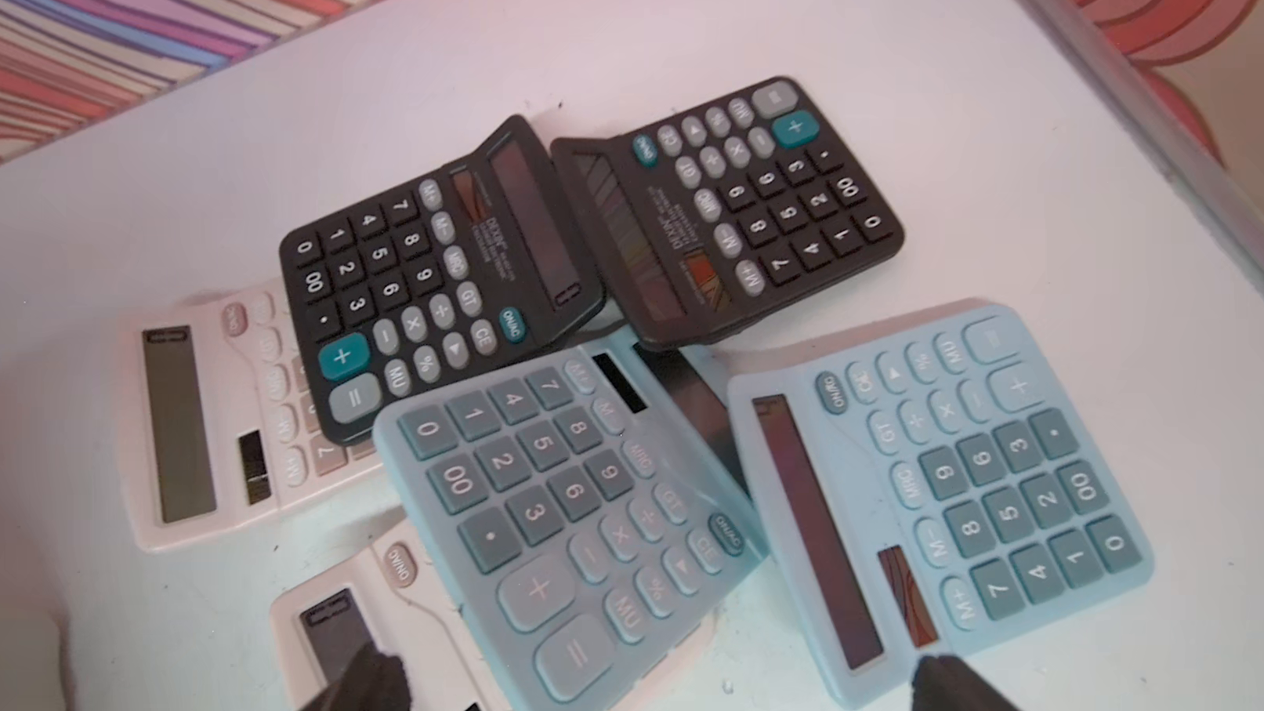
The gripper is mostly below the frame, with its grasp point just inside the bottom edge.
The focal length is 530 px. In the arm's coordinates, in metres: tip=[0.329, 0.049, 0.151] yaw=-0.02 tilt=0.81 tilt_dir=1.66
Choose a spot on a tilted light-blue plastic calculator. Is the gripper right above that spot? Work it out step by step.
Tilted light-blue plastic calculator: pixel (561, 520)
Going straight down, the gripper lands at: (708, 630)
Gap right in the image: about -0.050 m
Gap up in the image: about 0.037 m
Image right, in the arm's axes = (cos(yaw), sin(yaw)) = (cos(-0.02), sin(-0.02)) = (1.000, -0.020)
Image up, in the arm's axes = (-sin(yaw), cos(yaw)) = (0.020, 1.000)
Move = gap right * image right + gap up * image up = -0.050 * (1.000, -0.020) + 0.037 * (0.020, 1.000) = (-0.049, 0.038) m
Goal = tip + move = (0.329, 0.049) + (-0.049, 0.038) = (0.280, 0.087) m
Distance to move = sqrt((-0.049)^2 + 0.038^2) = 0.062 m
Lined up (within 0.02 m)? 0.062 >= 0.02, so no
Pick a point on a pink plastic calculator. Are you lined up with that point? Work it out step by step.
Pink plastic calculator: pixel (398, 569)
Going straight down, the gripper lands at: (708, 630)
Gap right in the image: about -0.134 m
Gap up in the image: about 0.021 m
Image right, in the arm's axes = (cos(yaw), sin(yaw)) = (cos(-0.02), sin(-0.02)) = (1.000, -0.020)
Image up, in the arm's axes = (-sin(yaw), cos(yaw)) = (0.020, 1.000)
Move = gap right * image right + gap up * image up = -0.134 * (1.000, -0.020) + 0.021 * (0.020, 1.000) = (-0.134, 0.024) m
Goal = tip + move = (0.329, 0.049) + (-0.134, 0.024) = (0.195, 0.073) m
Distance to move = sqrt((-0.134)^2 + 0.024^2) = 0.136 m
Lined up (within 0.02 m)? 0.136 >= 0.02, so no
